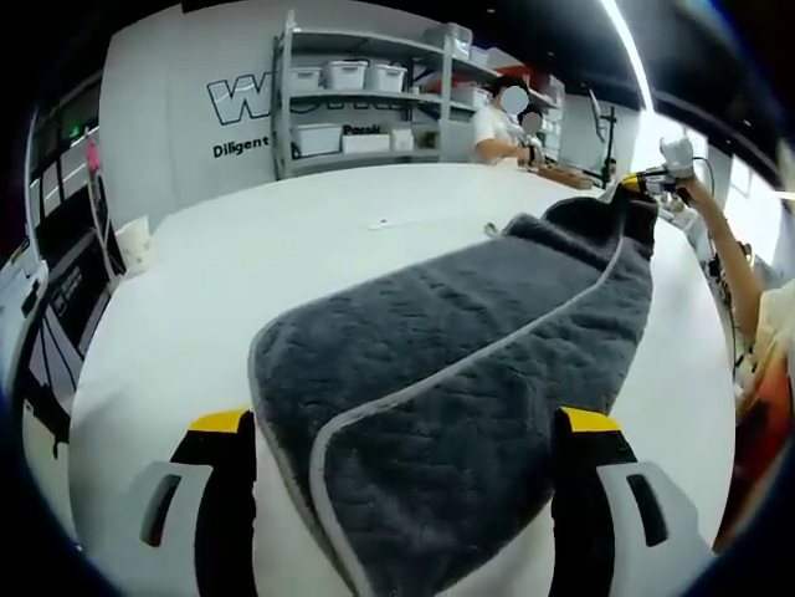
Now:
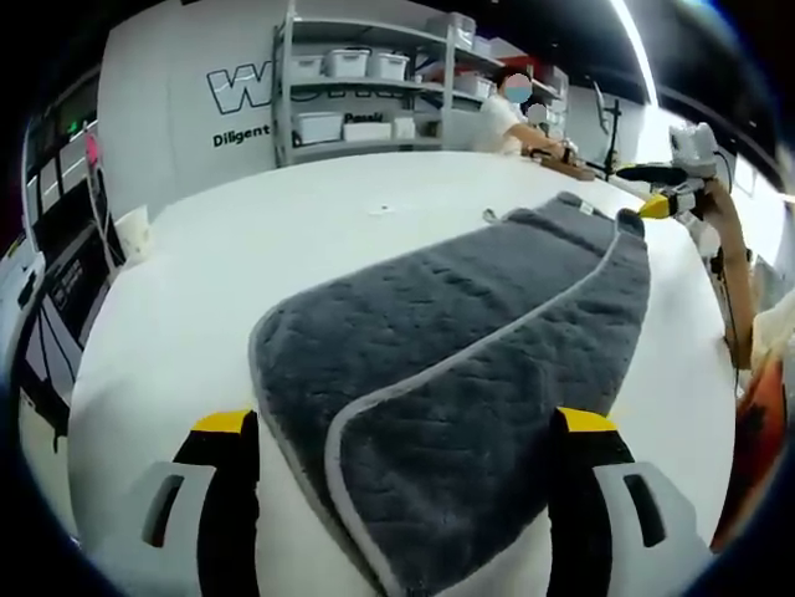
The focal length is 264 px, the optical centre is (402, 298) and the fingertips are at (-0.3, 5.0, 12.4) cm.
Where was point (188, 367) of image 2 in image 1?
[186, 375]
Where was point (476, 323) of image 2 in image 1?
[467, 339]
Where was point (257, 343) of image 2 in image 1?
[256, 355]
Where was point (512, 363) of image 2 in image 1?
[499, 380]
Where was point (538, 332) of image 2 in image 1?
[528, 349]
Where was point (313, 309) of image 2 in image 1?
[312, 322]
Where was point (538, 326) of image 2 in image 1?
[528, 342]
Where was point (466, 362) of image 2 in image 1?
[453, 378]
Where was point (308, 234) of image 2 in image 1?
[308, 247]
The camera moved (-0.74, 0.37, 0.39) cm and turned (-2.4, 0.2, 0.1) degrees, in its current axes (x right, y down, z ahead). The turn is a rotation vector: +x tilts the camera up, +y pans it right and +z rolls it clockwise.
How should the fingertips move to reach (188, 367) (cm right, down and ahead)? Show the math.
Match in image 1: (186, 375)
Lens distortion: too large to triangulate
Depth ~ 14.6 cm
Right of the camera ~ -16.3 cm
Down from the camera ~ 5.2 cm
From the fingertips = (right, down, depth) - fingertips = (-16.3, 5.2, 14.6) - (-0.3, 5.0, 12.4) = (-16.0, 0.2, 2.2) cm
Between the fingers? no
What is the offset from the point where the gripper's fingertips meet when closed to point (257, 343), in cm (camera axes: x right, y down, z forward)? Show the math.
Match in image 1: (256, 355)
Lens distortion: too large to triangulate
Depth ~ 16.1 cm
Right of the camera ~ -10.0 cm
Down from the camera ~ 3.1 cm
From the fingertips = (right, down, depth) - fingertips = (-10.0, 3.1, 16.1) - (-0.3, 5.0, 12.4) = (-9.7, -1.9, 3.7) cm
Between the fingers? no
